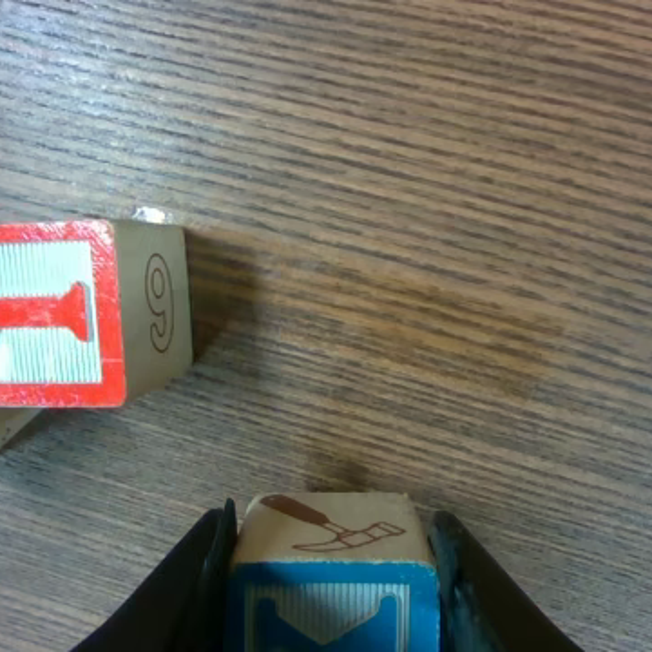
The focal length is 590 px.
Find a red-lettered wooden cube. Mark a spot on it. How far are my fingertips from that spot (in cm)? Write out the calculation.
Where the fingertips would meet: at (332, 540), depth ≈ 9.5 cm
Red-lettered wooden cube: at (67, 288), depth ≈ 9.2 cm
Forward = object depth - fingertip depth = 9.2 - 9.5 = -0.3 cm
Right of the fingertips ≈ -4.2 cm
Down from the fingertips ≈ -4.0 cm
Distance = √(forward² + right² + down²) = √((-0.3)² + (-4.2)² + (-4.0)²) = 5.8 cm
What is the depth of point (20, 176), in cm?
12.3
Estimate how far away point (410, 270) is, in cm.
11.5
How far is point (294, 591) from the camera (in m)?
0.08
